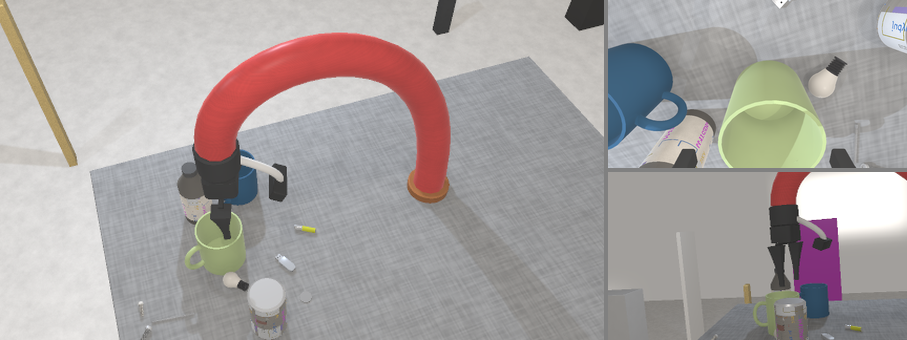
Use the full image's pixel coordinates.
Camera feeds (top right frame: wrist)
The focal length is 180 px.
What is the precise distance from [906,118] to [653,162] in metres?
0.32

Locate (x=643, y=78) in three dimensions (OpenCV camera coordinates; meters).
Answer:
(-0.115, -0.006, 0.182)

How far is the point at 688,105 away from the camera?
25.1cm

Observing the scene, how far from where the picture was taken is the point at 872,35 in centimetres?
20.6

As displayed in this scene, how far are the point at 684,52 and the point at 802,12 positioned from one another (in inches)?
5.75

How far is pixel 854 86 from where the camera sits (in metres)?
0.23

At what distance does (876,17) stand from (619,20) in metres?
0.29

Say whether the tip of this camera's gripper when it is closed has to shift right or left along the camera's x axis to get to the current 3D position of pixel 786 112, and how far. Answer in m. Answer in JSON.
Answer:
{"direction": "right", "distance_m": 0.037}

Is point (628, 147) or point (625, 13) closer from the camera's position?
point (625, 13)

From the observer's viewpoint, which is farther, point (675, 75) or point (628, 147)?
point (628, 147)

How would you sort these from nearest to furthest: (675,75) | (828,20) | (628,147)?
1. (828,20)
2. (675,75)
3. (628,147)

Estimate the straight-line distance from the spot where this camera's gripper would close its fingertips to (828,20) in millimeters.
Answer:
163

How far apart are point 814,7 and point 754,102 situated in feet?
0.43

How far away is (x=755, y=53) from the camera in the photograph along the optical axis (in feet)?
0.72

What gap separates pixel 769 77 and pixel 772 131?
0.09 meters

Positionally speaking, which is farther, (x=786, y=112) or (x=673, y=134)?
(x=786, y=112)

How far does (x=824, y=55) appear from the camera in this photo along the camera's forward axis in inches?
8.57

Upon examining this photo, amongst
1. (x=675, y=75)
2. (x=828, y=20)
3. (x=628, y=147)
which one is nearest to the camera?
(x=828, y=20)

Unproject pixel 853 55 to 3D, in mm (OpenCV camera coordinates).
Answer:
(115, -35, 217)

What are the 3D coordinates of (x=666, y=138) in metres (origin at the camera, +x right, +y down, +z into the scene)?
(-0.102, 0.061, 0.201)

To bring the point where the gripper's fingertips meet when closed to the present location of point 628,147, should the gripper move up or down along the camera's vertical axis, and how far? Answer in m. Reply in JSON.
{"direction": "down", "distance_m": 0.056}

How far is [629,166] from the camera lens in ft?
1.00

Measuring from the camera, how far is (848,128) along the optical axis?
0.26 metres

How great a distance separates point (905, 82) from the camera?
0.23 metres

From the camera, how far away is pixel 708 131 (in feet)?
0.78

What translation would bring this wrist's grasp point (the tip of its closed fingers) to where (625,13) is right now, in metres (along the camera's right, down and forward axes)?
(-0.152, -0.125, 0.088)

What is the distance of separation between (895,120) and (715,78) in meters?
0.26
